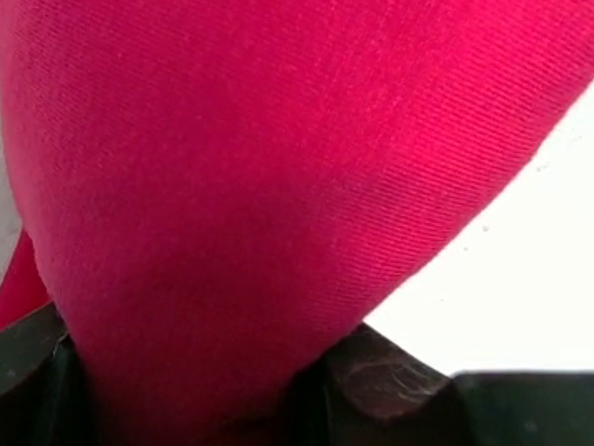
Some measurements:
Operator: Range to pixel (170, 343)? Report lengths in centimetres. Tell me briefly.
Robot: Along the camera's viewing axis, pixel (170, 343) is 8.3 cm out.
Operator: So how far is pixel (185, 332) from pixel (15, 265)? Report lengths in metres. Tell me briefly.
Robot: Between pixel (185, 332) and pixel (15, 265), the distance is 0.089 m.
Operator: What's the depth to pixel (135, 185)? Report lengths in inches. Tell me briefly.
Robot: Pixel (135, 185) sits 3.1 in from the camera.
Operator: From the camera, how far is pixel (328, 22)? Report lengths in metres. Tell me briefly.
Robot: In this image, the depth of pixel (328, 22) is roughly 0.077 m.
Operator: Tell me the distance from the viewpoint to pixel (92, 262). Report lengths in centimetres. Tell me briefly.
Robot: From the viewpoint of this photo, pixel (92, 262) is 8.2 cm away.
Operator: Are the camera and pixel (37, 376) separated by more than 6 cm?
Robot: Yes
